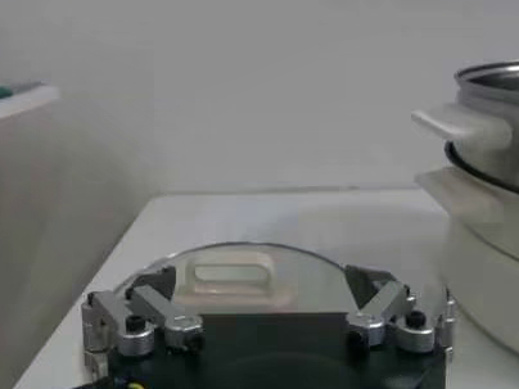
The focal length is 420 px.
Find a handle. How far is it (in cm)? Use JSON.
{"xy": [477, 130], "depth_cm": 31.6}
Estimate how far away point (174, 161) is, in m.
0.733
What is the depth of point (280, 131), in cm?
70.0
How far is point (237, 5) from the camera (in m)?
0.639
